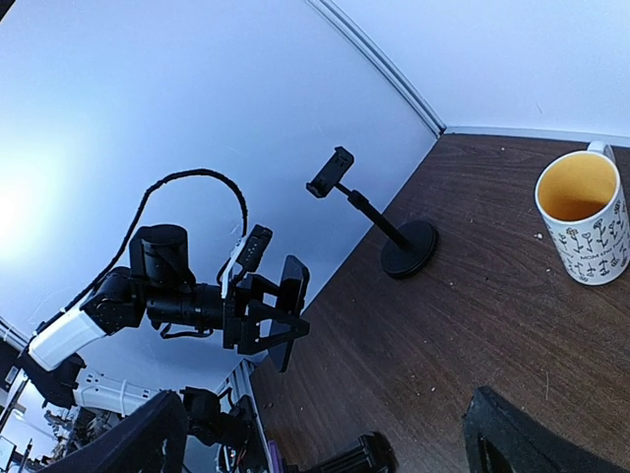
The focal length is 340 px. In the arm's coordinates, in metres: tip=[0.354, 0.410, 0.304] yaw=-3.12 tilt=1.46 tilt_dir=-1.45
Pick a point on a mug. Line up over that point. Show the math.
Mug: pixel (581, 199)
Where the gripper would land: below the image
Gap right in the image ~ 0.180 m
Gap up in the image ~ 0.203 m
Image right, in the arm's axes = (cos(yaw), sin(yaw)) = (cos(-3.12), sin(-3.12)) = (-1.000, -0.022)
Image up, in the arm's axes = (-sin(yaw), cos(yaw)) = (0.022, -1.000)
Move = gap right * image right + gap up * image up = 0.180 * (-1.000, -0.022) + 0.203 * (0.022, -1.000) = (-0.176, -0.207) m
Target = tip + move = (0.354, 0.410) + (-0.176, -0.207) = (0.178, 0.203) m
Distance to move = sqrt((-0.176)**2 + (-0.207)**2) = 0.272 m
Lined up already (within 0.02 m)? 0.272 >= 0.02, so no
